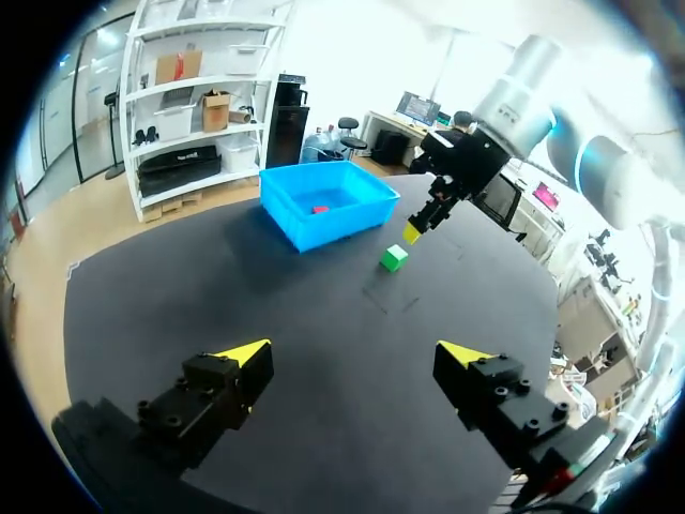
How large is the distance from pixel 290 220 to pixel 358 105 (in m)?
2.578

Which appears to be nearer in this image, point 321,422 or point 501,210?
point 321,422

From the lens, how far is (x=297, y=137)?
1814 mm

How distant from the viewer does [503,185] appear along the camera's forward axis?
1.270m

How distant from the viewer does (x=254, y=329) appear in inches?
9.53

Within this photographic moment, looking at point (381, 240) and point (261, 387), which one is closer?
point (261, 387)

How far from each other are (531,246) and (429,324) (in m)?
3.017

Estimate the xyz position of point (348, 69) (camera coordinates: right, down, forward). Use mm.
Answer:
(-46, -2091, 1778)

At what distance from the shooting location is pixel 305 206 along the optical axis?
17.04 inches

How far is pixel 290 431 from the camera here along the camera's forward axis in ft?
0.567

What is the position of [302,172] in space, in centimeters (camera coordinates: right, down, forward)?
(-10.2, -18.0, 42.5)

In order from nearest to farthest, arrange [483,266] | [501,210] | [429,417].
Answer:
[429,417], [483,266], [501,210]

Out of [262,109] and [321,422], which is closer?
[321,422]

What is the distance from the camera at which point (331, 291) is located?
312 millimetres

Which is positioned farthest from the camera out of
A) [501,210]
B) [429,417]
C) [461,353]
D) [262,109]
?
[262,109]

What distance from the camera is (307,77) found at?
161.4 centimetres

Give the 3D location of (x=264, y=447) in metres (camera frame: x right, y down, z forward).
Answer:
(-0.086, 0.182, 0.152)

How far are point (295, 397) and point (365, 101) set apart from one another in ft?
9.514

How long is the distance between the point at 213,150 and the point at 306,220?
1.771 meters

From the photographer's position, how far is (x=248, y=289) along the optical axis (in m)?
0.277

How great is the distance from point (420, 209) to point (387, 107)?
106.42 inches

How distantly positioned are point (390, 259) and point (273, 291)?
19.1 cm

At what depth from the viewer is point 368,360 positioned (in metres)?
0.254
